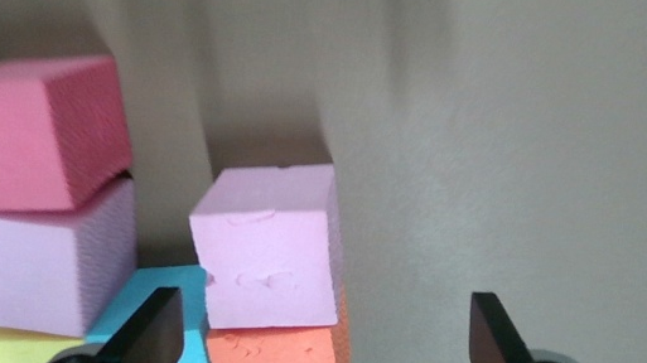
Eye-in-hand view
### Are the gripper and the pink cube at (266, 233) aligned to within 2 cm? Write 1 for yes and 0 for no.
0

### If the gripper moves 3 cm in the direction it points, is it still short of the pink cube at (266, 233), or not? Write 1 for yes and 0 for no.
1

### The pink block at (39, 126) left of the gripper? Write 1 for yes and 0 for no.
1

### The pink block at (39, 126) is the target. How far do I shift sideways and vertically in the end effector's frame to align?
left 12.3 cm, up 6.1 cm

